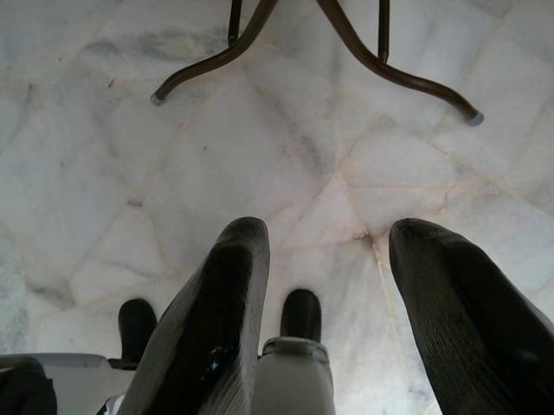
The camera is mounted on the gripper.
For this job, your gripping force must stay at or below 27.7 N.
Q: Is the surface at column 314, row 86 at less than 200 centimeters from the camera? Write 1 for yes and 0 for no.
A: 1
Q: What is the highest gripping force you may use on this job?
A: The highest gripping force allowed is 27.7 N.
Q: How far back from the lens is the surface at column 480, row 194?
A: 64.9 centimeters
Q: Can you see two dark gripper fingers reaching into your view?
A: Yes, two of them
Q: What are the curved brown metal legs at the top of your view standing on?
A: The marble floor
Q: Find the depth of the surface at column 15, row 237.
A: 73.7 centimeters
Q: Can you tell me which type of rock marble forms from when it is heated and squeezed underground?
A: Limestone
Q: Depth to the marble floor @ column 286, row 163, please.
A: 70.0 centimeters
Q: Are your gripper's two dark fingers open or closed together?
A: The two fingers are open, with a gap between them.
